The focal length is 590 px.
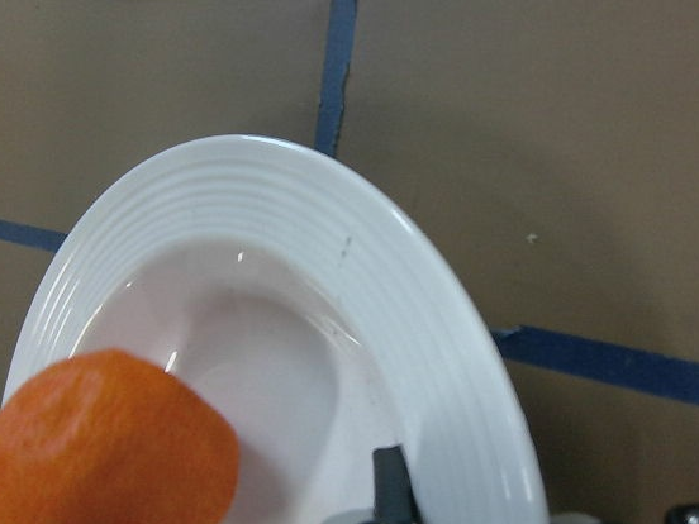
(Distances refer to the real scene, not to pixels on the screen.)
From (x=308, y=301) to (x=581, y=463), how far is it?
0.08 m

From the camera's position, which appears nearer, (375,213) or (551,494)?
(375,213)

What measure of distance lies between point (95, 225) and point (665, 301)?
0.546 feet

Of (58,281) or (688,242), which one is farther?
(58,281)

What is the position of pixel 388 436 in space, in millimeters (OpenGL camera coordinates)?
(10, -46, -155)

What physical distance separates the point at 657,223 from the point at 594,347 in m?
0.03

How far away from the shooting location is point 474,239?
163 mm

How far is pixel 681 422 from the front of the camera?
5.28 inches

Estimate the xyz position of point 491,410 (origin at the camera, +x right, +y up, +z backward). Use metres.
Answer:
(0.026, -0.027, -0.107)

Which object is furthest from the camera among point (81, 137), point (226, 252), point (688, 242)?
point (81, 137)

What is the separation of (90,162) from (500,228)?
7.50 inches

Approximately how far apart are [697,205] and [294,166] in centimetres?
9.4

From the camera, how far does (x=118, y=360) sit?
16.4 cm

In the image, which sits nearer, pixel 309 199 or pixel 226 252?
pixel 309 199

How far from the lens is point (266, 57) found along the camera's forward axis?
0.21 m

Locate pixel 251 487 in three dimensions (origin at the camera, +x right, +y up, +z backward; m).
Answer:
(-0.032, -0.073, -0.191)

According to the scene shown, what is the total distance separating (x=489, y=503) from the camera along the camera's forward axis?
0.11m

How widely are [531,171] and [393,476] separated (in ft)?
0.28

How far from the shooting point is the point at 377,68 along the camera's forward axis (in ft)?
0.59

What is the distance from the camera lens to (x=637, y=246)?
14.0 centimetres

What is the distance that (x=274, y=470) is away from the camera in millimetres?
186

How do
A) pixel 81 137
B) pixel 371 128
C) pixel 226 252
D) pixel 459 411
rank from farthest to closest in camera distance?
pixel 81 137
pixel 371 128
pixel 226 252
pixel 459 411

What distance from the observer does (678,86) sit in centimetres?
13.5
